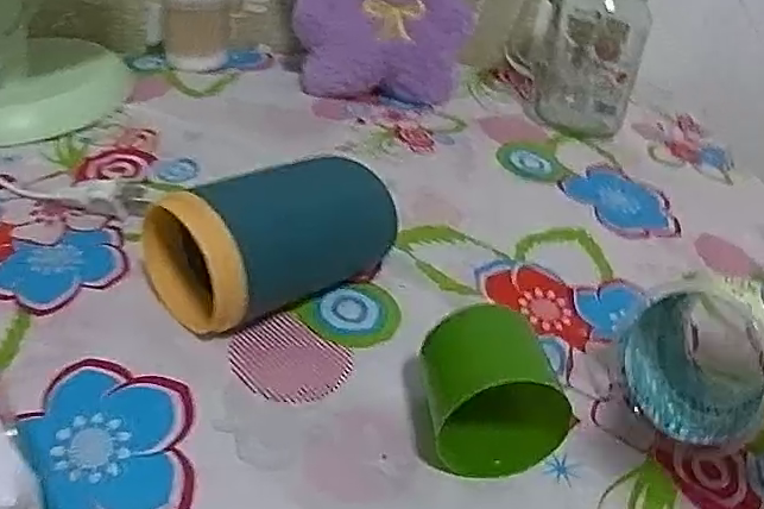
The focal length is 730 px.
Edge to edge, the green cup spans 4.8 centimetres.
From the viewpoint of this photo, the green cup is 26.4 centimetres away.
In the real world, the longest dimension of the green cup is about 6.8 centimetres.
